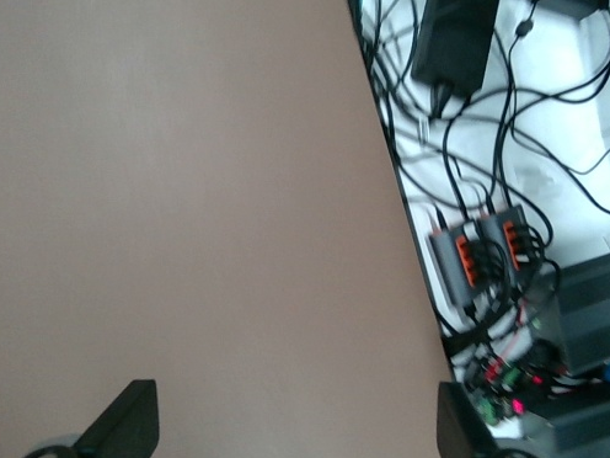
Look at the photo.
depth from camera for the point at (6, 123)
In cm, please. About 45.5 cm
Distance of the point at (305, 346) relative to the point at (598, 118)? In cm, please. About 50.2 cm
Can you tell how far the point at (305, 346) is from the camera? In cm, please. About 52.5 cm
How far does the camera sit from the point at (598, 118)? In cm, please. About 63.3 cm
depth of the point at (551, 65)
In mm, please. About 622 mm
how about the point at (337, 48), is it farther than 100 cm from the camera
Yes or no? No
